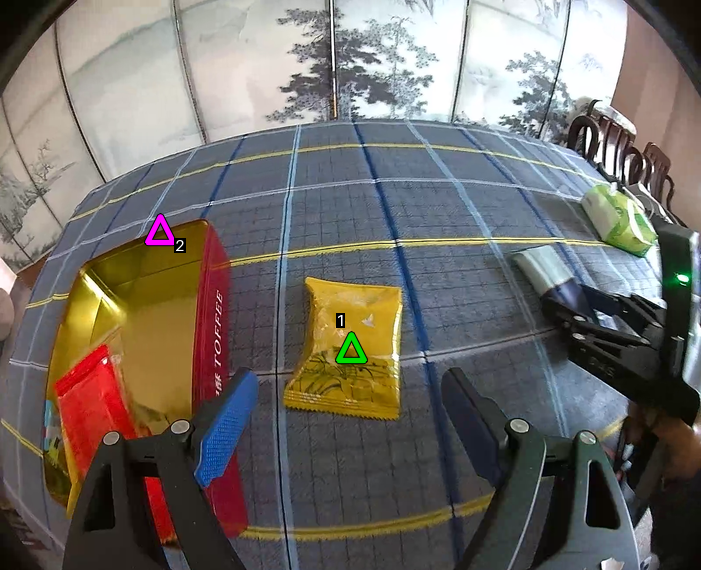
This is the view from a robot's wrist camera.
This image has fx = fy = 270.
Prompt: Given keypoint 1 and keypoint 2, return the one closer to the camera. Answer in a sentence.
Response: Keypoint 1 sits closer.

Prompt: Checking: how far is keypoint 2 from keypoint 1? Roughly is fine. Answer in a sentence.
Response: I get 28 cm.

